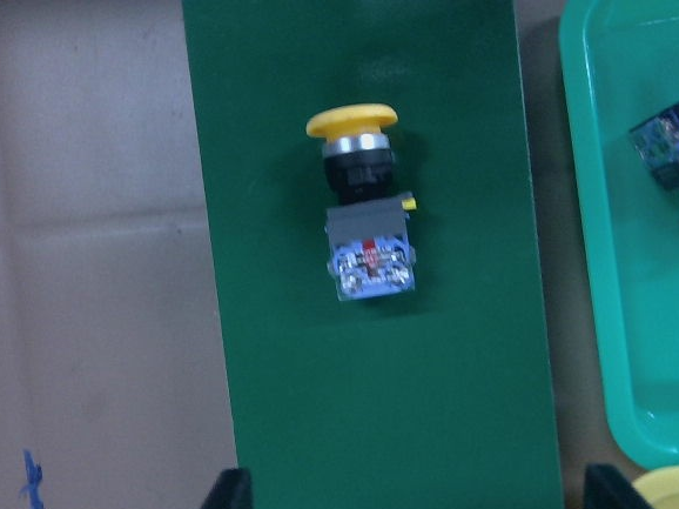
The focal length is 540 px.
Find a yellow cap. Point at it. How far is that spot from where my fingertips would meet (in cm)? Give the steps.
Where the fingertips would meet: at (416, 482), depth ≈ 16.0 cm
Yellow cap: at (361, 118), depth ≈ 22.3 cm
Forward = object depth − fingertip depth = 22.3 − 16.0 = 6.3 cm
Right of the fingertips ≈ -1.8 cm
Down from the fingertips ≈ -12.6 cm
Total distance = √(forward² + right² + down²) = √(6.3² + (-1.8)² + (-12.6)²) = 14.2 cm
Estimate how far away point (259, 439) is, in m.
0.252
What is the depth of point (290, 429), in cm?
25.1
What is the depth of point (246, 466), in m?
0.252
